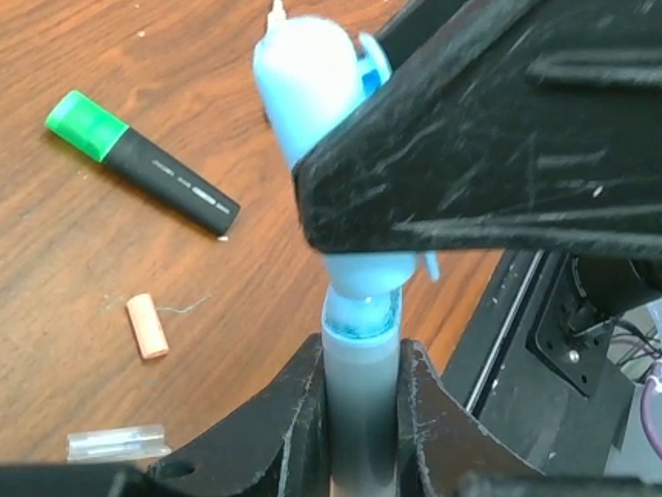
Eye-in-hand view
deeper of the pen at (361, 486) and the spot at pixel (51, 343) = the spot at pixel (51, 343)
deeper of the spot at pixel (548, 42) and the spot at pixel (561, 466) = the spot at pixel (561, 466)
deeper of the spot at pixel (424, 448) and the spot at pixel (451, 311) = the spot at pixel (451, 311)
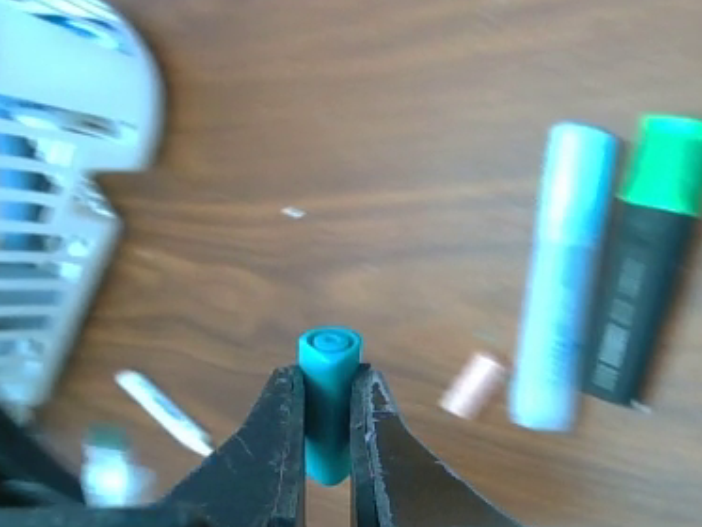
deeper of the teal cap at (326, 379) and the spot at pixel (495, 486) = the spot at pixel (495, 486)
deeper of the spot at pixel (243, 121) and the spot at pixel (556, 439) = the spot at pixel (243, 121)
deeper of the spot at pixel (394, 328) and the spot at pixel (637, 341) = the spot at pixel (394, 328)
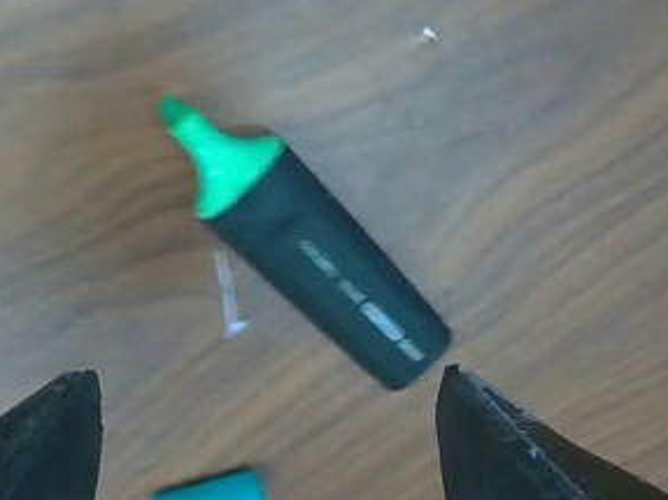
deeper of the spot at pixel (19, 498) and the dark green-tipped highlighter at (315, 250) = the dark green-tipped highlighter at (315, 250)
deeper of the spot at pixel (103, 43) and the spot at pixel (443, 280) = the spot at pixel (443, 280)
